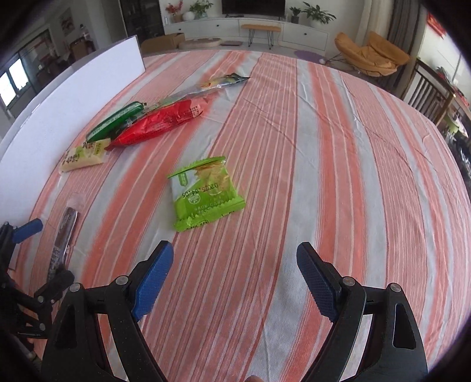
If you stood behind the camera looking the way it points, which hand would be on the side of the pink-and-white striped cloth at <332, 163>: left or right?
right

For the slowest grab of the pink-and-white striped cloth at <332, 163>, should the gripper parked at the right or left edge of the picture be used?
left

